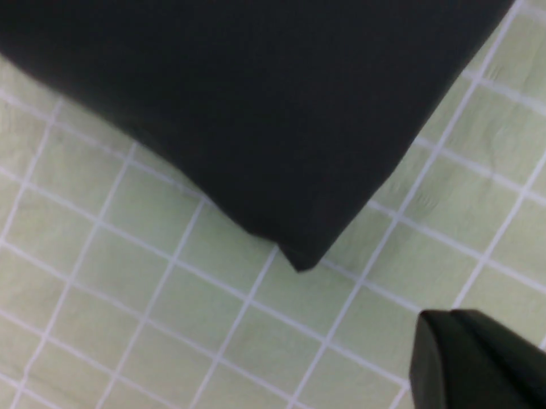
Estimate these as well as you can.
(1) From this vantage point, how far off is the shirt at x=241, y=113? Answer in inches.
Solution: 10.7 in
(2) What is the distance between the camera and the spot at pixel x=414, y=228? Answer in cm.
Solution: 26.7 cm
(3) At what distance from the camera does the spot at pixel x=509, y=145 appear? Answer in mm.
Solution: 258 mm
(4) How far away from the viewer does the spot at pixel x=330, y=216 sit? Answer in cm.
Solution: 27.0 cm
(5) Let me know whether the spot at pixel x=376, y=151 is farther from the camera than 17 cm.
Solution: Yes
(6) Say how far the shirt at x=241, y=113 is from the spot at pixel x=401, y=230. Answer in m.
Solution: 0.103 m
